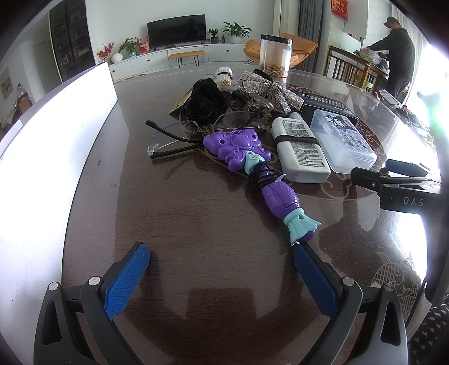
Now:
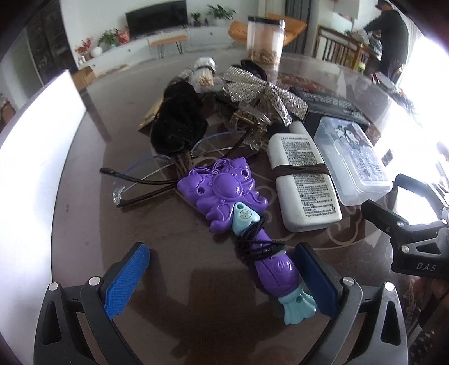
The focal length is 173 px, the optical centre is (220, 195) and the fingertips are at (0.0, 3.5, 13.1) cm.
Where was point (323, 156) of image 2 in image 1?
[315, 135]
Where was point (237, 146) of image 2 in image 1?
[248, 124]
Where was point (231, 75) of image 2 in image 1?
[245, 76]
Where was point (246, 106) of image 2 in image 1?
[256, 95]
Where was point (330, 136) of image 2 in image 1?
[320, 121]
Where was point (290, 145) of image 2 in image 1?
[288, 125]
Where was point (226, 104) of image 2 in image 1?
[241, 98]
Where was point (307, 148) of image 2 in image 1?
[301, 128]
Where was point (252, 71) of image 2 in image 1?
[262, 75]
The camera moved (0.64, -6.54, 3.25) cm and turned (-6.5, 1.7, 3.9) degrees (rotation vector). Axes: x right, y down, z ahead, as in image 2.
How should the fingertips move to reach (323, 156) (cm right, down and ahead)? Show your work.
In image 1: (315, 135)
Lens distortion: too large to triangulate
Estimated depth: about 15.7 cm
Right of the camera: about 11.0 cm
Down from the camera: about -4.2 cm
From the fingertips = (right, down, depth) - fingertips = (11.0, -4.2, 15.7) - (0.0, 3.5, 13.1) = (11.0, -7.7, 2.6) cm
Between the fingers? no
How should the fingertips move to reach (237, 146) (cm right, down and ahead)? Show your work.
In image 1: (248, 124)
Lens distortion: too large to triangulate
Estimated depth: about 15.3 cm
Right of the camera = (x - centre x) * depth / focal length = (237 - 220) * 15.3 / 173 = 1.5 cm
Down from the camera = (y - centre y) * depth / focal length = (146 - 195) * 15.3 / 173 = -4.3 cm
From the fingertips = (right, down, depth) - fingertips = (1.5, -4.3, 15.3) - (0.0, 3.5, 13.1) = (1.5, -7.8, 2.2) cm
Between the fingers? no
